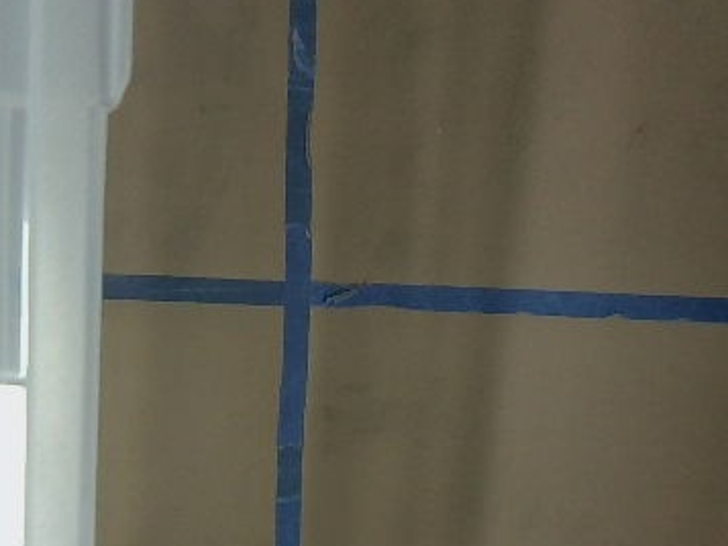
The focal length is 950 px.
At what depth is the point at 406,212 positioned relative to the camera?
359mm

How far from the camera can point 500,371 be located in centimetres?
37.0

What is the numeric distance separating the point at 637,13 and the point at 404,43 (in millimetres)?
84

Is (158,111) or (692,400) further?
(692,400)

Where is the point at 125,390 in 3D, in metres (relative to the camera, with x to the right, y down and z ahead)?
(-0.094, 0.046, 0.368)

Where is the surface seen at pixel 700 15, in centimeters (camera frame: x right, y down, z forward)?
(12.0, -9.2, 34.9)

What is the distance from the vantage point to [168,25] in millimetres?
346

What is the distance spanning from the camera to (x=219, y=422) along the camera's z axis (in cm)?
37.1

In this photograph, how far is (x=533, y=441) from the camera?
0.375 metres

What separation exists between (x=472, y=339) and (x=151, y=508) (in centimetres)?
14.5

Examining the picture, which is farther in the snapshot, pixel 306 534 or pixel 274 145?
pixel 306 534

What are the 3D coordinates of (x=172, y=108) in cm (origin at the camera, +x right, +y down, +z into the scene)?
(-7.1, -6.1, 35.1)

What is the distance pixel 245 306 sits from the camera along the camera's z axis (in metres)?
0.364

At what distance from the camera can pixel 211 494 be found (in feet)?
1.233

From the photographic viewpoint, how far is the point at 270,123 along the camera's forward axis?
13.88 inches

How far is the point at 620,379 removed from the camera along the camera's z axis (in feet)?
1.219

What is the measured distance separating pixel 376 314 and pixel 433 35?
0.105 meters

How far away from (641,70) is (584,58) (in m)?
0.021

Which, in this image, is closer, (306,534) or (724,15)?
(724,15)

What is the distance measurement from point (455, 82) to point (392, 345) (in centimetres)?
10.1

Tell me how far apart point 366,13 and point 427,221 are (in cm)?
7.9
